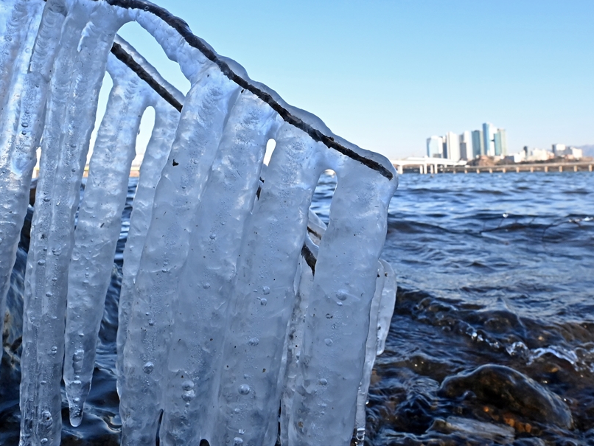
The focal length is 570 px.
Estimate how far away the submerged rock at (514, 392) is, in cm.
75.3
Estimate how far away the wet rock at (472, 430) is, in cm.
67.2
